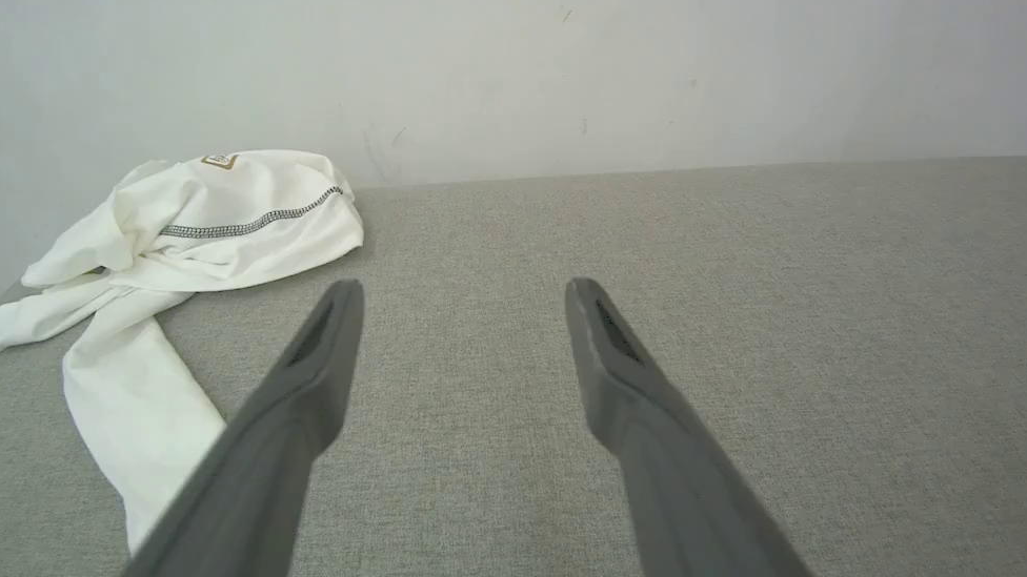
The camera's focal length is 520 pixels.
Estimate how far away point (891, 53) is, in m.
0.594
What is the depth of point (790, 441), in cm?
24.0
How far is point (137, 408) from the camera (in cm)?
25.9
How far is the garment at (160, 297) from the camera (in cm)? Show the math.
Real size ~ 22.4 cm
Opposite edges: (67, 400), (293, 151)
Size in pixels = sqrt((293 - 67)**2 + (400 - 151)**2) = 336 px
Distance = focal length * real size / size in pixels = 520 * 22.4 / 336 = 34.7 cm
